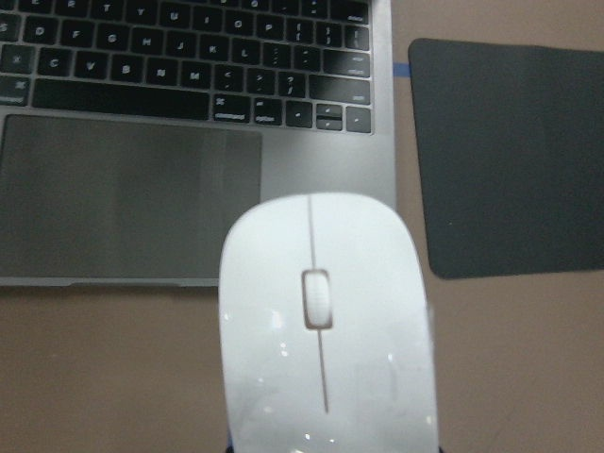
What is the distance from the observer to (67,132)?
240 mm

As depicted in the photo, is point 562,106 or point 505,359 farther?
point 562,106

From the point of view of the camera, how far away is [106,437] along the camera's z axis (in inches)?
8.89

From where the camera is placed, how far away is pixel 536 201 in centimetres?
30.2

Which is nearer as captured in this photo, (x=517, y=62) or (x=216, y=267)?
(x=216, y=267)

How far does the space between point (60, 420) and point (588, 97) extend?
0.403 m

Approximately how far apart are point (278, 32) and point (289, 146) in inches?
2.93

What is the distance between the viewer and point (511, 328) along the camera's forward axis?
283 millimetres

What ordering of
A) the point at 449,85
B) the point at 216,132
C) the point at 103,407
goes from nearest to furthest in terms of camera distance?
1. the point at 103,407
2. the point at 216,132
3. the point at 449,85

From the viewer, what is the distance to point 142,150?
24.7 centimetres

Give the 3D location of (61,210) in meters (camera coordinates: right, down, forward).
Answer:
(-0.128, -0.009, 0.234)

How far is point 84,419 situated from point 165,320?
63 millimetres

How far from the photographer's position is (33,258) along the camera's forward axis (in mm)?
228

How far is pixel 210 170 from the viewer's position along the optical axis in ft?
0.830

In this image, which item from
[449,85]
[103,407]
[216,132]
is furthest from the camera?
[449,85]

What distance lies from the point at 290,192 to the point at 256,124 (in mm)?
46

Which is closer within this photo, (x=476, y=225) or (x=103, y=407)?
(x=103, y=407)

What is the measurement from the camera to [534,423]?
27.5 centimetres

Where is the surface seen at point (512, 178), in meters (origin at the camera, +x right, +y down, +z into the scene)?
(0.145, -0.034, 0.301)

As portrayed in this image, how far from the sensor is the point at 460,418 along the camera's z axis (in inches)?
10.46

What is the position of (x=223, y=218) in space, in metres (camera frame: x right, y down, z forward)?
(-0.045, -0.006, 0.251)

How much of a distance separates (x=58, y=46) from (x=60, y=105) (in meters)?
0.035

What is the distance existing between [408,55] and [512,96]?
0.269ft
